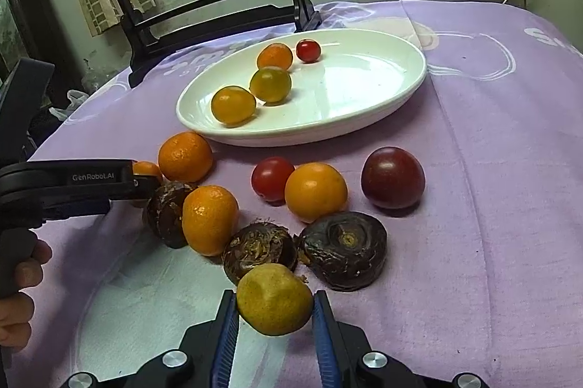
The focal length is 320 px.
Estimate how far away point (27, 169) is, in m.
0.125
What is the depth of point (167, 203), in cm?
19.8
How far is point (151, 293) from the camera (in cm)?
19.5
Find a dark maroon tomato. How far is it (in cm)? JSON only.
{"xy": [392, 181], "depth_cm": 16.8}
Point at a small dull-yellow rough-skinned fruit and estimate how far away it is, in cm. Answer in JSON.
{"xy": [275, 302], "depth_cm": 10.7}
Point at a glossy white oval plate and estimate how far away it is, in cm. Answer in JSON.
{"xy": [367, 74], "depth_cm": 30.2}
